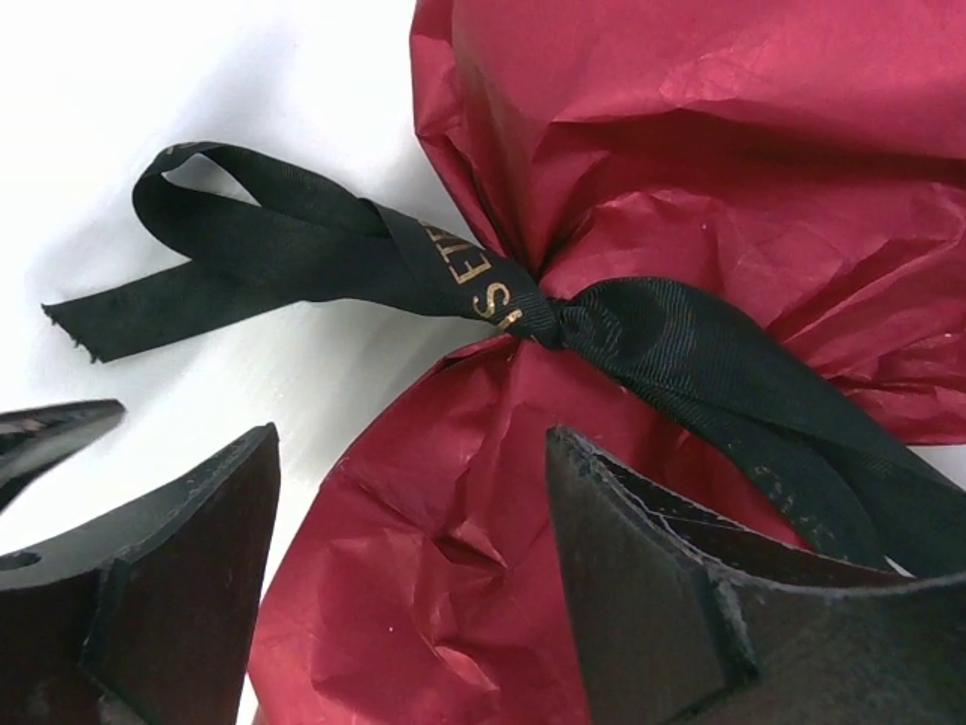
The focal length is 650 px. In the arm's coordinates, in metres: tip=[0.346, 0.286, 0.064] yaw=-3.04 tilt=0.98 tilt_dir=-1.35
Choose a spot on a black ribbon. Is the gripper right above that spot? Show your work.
Black ribbon: at (310, 245)
Going straight down, the gripper lands at: (427, 435)
Error right in the picture: about -0.038 m
Error up in the picture: about 0.057 m
Picture right, in the arm's axes = (cos(yaw), sin(yaw)) = (cos(-3.04), sin(-3.04)) = (-0.995, -0.101)
Picture up, in the arm's axes = (-sin(yaw), cos(yaw)) = (0.101, -0.995)
Move = error right * picture right + error up * picture up = -0.038 * (-0.995, -0.101) + 0.057 * (0.101, -0.995) = (0.044, -0.053) m
Goal = tip + move = (0.346, 0.286) + (0.044, -0.053) = (0.390, 0.233) m
Length of the move = sqrt(0.044^2 + (-0.053)^2) = 0.069 m
Lined up (within 0.02 m)? 0.069 >= 0.02, so no
